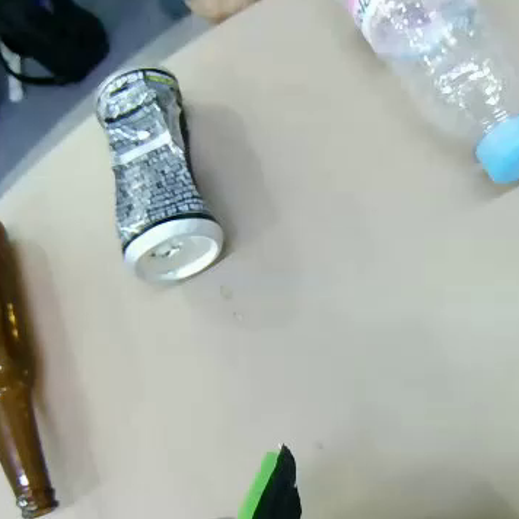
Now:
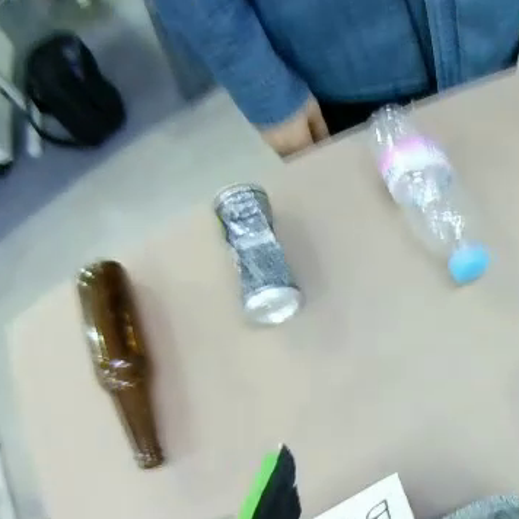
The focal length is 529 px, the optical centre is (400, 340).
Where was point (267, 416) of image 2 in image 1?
[190, 432]
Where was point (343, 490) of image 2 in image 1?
out of view
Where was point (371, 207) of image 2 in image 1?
[341, 72]
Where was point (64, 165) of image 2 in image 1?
[49, 105]
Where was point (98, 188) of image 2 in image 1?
[84, 124]
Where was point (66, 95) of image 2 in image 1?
[36, 31]
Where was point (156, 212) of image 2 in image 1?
hidden
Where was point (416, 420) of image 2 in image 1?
[431, 438]
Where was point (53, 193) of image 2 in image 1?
[38, 136]
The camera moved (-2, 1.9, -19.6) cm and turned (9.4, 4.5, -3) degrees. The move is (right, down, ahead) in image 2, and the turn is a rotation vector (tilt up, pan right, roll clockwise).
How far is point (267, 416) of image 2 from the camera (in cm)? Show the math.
Match in image 1: (190, 432)
Lens distortion: too large to triangulate
Estimated depth ~ 43.5 cm
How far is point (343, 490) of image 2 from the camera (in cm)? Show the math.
Match in image 1: out of view, so can't triangulate
Estimated depth ~ 41.6 cm
